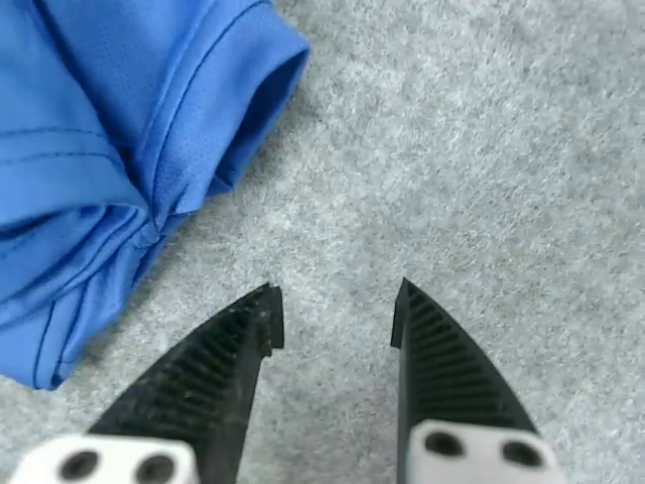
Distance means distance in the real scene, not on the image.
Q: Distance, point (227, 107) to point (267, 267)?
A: Approximately 0.06 metres.
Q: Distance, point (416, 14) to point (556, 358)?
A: Approximately 0.14 metres.
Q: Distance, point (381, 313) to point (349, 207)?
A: Approximately 0.04 metres.
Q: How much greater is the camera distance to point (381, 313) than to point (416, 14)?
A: Just about 0.03 metres.
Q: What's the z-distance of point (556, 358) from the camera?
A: Estimated at 0.19 metres.
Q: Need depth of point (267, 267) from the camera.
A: Looks like 0.16 metres.
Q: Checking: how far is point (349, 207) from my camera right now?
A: That's 0.16 metres.
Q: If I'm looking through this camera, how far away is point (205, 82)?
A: Roughly 0.12 metres.
